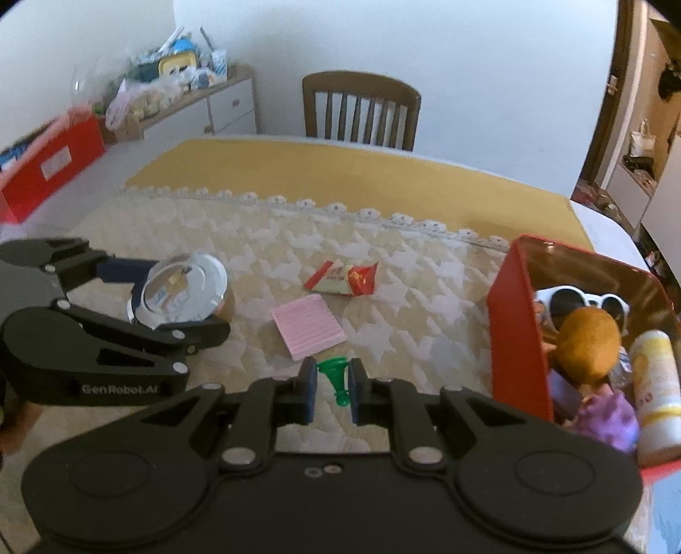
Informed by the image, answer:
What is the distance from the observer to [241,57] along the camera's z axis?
0.906m

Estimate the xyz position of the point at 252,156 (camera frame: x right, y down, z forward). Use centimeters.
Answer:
(-12.0, -19.9, 42.6)

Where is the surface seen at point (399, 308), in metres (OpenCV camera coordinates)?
(0.050, 0.013, 0.239)

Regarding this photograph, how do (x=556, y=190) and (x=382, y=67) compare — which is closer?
(x=382, y=67)

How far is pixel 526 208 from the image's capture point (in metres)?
0.344

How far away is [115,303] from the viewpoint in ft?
0.793

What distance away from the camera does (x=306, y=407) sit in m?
0.093

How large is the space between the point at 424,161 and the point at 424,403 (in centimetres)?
40.5

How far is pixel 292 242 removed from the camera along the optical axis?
291mm

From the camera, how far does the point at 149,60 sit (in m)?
0.662

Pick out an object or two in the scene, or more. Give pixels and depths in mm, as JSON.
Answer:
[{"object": "red-and-white snack packet", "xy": [345, 279], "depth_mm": 233}, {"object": "tin", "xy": [181, 292], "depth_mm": 185}, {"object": "red open box", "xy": [513, 324], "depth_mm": 181}]

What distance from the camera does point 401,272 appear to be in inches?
10.44

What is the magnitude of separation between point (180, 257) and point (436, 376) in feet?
0.639

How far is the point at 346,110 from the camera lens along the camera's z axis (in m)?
0.978

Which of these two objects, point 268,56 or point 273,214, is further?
point 268,56

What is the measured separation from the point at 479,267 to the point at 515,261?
77 mm

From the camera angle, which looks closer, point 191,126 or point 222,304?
point 222,304

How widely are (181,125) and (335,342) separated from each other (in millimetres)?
798
